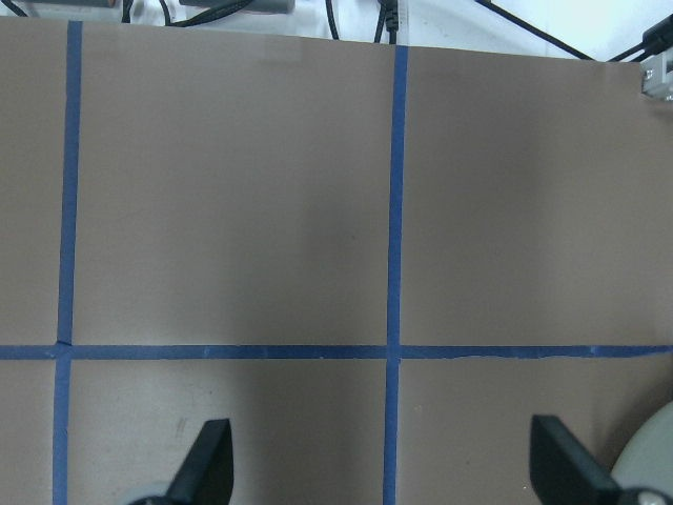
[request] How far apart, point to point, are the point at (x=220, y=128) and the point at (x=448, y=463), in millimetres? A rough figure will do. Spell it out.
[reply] Three hundred nine millimetres
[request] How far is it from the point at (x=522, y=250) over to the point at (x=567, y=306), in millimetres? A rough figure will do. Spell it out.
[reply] Fifty-nine millimetres
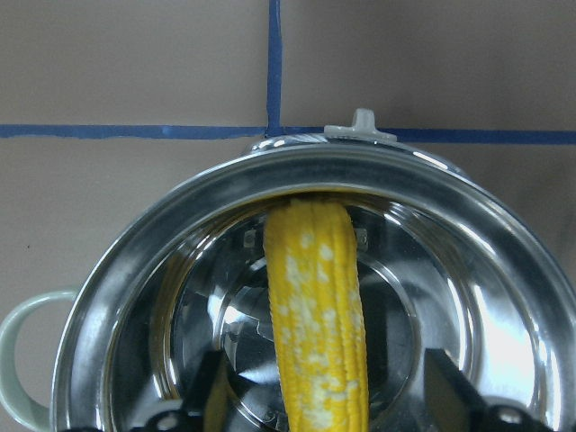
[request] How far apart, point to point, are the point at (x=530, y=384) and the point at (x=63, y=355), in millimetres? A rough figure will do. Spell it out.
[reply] Two hundred nineteen millimetres
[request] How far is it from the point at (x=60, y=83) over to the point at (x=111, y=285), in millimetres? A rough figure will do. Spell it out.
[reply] One hundred ninety-eight millimetres
